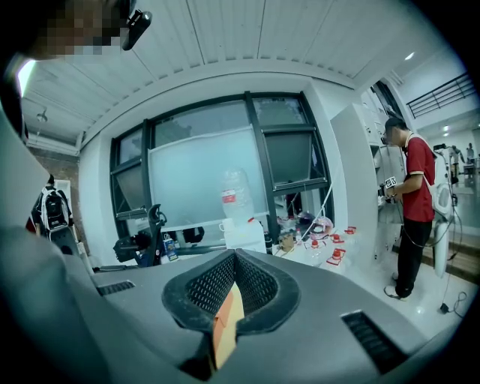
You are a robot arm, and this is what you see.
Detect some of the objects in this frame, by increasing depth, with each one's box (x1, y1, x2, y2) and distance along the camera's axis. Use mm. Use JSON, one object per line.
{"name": "white mug", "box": [219, 218, 234, 232], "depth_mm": 837}
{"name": "clear plastic water jug", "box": [221, 168, 254, 226], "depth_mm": 859}

